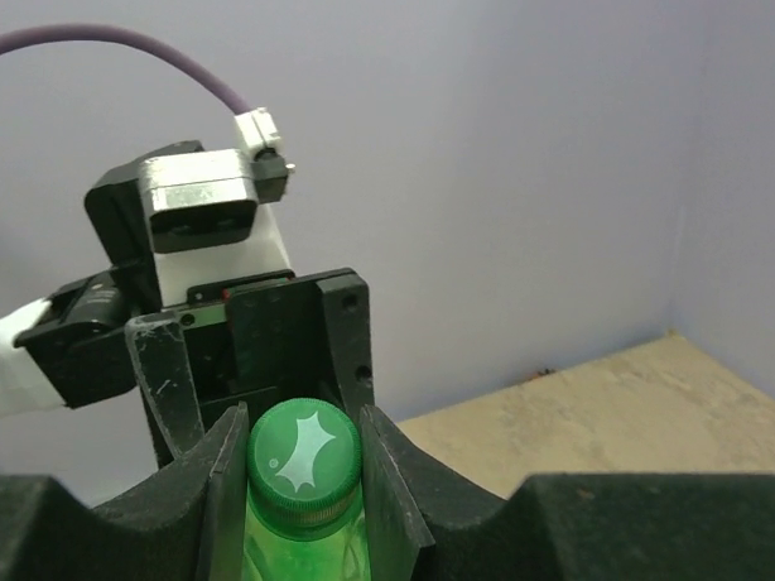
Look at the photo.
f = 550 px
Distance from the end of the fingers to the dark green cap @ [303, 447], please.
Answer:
2 centimeters
